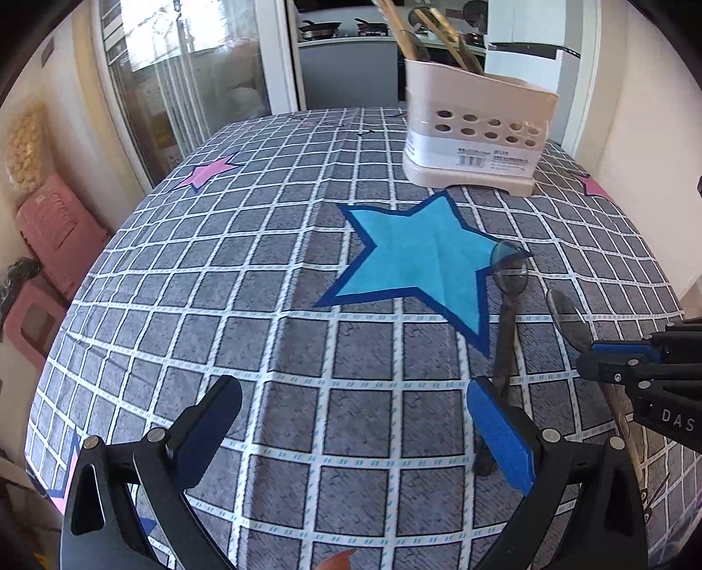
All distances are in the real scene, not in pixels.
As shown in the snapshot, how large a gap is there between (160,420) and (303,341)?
0.111 m

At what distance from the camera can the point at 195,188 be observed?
30.2 centimetres

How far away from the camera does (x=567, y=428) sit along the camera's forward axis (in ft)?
0.364

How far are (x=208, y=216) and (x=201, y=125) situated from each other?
588 millimetres

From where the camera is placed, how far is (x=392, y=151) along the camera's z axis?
1.030ft

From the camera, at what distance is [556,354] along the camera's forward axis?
140 mm

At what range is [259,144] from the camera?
1.211 feet

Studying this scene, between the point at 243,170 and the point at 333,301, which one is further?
the point at 243,170

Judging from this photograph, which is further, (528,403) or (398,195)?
(398,195)

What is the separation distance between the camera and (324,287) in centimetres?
18.3

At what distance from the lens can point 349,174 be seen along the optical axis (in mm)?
277

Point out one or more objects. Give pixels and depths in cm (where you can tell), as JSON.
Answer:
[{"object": "free spoon", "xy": [507, 316], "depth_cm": 16.1}, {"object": "glass door", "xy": [189, 79]}, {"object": "cream utensil holder", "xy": [474, 136], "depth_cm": 20.3}]

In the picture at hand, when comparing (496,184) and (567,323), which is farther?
(496,184)

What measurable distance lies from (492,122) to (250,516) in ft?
1.124

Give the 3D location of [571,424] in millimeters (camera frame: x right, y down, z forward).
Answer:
(132, 76, 112)

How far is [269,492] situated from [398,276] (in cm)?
15.6

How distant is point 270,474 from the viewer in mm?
113

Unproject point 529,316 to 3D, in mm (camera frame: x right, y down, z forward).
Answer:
(120, 11, 158)
